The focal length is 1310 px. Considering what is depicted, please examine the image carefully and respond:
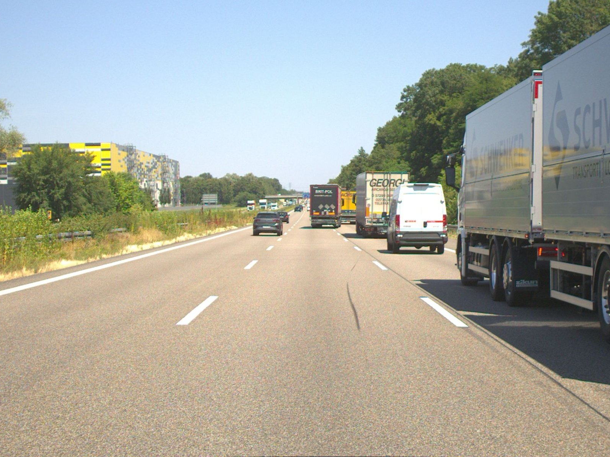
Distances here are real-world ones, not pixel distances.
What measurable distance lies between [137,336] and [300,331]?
7.00ft

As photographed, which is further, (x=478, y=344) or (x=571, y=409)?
(x=478, y=344)

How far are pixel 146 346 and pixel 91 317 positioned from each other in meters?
3.94

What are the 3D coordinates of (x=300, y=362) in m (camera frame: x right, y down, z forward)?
(-0.04, 1.35, 13.16)

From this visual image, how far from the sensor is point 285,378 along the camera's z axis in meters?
12.1

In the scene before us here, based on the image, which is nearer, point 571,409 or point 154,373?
point 571,409

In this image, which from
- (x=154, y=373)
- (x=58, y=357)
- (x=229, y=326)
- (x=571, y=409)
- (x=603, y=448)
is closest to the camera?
(x=603, y=448)

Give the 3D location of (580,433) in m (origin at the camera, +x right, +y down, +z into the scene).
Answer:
(1.92, 1.42, 9.09)

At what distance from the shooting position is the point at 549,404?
10471 millimetres

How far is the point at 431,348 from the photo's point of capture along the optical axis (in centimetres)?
1482

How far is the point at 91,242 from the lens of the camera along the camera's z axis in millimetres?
44246

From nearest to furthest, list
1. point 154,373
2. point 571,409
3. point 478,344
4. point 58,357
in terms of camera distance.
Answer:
1. point 571,409
2. point 154,373
3. point 58,357
4. point 478,344

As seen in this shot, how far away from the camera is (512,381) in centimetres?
1185

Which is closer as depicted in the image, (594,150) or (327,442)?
(327,442)

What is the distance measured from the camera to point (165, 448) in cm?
844

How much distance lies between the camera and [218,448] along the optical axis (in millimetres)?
8401

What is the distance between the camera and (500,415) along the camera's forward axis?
991 centimetres

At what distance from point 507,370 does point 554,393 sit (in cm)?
174

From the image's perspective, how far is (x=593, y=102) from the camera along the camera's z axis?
51.0ft

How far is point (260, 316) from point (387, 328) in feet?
8.31

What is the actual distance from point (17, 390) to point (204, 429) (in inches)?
97.6

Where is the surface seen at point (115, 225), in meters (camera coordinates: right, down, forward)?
(-7.39, -0.13, 51.02)

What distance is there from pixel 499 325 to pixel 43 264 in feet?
54.1
